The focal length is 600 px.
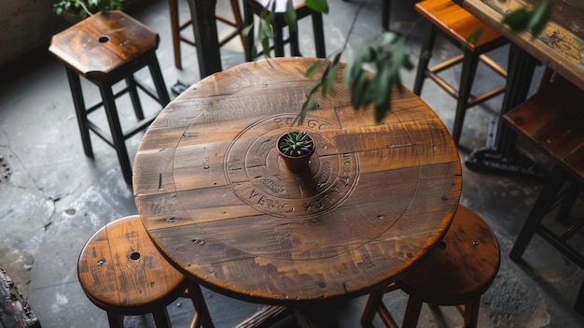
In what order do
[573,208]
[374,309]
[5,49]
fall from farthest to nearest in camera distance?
[5,49] > [573,208] > [374,309]

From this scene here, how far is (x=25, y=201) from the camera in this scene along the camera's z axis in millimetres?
3418

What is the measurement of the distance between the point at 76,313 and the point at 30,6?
2.30 m

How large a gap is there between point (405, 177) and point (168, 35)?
2.80 m

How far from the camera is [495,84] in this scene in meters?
4.00

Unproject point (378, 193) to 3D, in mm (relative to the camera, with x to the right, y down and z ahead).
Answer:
(300, 104, 2104)

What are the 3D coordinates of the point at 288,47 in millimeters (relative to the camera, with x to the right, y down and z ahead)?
(-24, -843, 4367)

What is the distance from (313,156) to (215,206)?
422mm

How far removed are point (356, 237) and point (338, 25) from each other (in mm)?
2767

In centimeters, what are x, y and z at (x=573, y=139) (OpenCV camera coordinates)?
(120, -10, 258)

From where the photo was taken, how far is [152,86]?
13.4ft

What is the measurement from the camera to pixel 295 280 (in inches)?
73.2

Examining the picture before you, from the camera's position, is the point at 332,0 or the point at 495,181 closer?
the point at 495,181

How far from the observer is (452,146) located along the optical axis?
7.34 ft

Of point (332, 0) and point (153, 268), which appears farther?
point (332, 0)

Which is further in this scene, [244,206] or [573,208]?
[573,208]

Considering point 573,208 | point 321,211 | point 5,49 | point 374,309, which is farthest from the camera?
point 5,49

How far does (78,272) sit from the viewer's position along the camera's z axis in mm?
2270

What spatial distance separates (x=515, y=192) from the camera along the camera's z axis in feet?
11.1

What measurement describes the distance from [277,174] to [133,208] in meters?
1.46

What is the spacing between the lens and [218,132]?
2.33 metres

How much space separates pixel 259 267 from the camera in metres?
1.90

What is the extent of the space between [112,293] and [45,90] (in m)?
2.31
